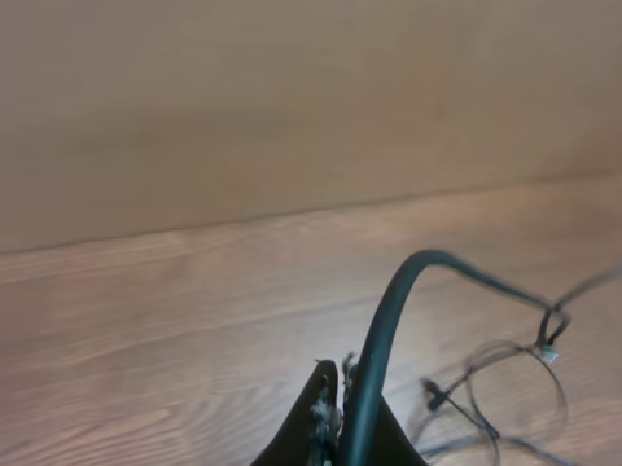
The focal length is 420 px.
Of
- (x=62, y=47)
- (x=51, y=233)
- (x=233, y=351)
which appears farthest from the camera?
(x=51, y=233)

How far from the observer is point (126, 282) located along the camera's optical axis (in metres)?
0.600

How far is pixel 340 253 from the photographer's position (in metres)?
0.645

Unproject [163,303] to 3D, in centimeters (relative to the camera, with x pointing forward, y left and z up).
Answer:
(58.6, 19.6, -9.5)

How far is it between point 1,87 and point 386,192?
498mm

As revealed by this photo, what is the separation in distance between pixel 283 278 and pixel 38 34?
0.386 m

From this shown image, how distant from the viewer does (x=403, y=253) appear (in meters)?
0.651

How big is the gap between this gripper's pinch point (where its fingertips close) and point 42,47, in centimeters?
44.1

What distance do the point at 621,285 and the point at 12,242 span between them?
0.912m

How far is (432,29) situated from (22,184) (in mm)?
507

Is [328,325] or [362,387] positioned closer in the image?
[362,387]

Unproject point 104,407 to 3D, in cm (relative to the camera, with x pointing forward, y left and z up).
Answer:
(51.1, 24.0, -20.4)

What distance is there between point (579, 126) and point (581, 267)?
0.231m

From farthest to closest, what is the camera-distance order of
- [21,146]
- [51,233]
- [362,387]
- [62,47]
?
[51,233] > [21,146] > [62,47] > [362,387]

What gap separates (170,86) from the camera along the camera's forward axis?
0.455 metres

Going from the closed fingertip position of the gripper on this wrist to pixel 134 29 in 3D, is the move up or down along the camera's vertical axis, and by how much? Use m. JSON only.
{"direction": "up", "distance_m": 0.221}

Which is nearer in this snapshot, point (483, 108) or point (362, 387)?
point (362, 387)

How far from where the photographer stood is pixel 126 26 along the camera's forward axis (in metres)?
0.396

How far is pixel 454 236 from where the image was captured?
2.210ft

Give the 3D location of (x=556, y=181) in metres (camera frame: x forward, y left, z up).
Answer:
(0.756, -0.464, 0.097)

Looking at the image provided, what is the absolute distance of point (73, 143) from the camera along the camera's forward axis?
49.1 cm

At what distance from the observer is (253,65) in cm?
45.2

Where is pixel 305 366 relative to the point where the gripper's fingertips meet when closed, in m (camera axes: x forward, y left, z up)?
(0.452, 0.014, -0.140)

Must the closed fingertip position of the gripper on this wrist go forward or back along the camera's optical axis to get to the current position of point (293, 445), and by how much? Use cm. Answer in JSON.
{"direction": "back", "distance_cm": 3.6}

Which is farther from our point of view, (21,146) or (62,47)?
(21,146)

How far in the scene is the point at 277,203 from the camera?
65.2 centimetres

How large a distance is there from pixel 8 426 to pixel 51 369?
0.067 meters
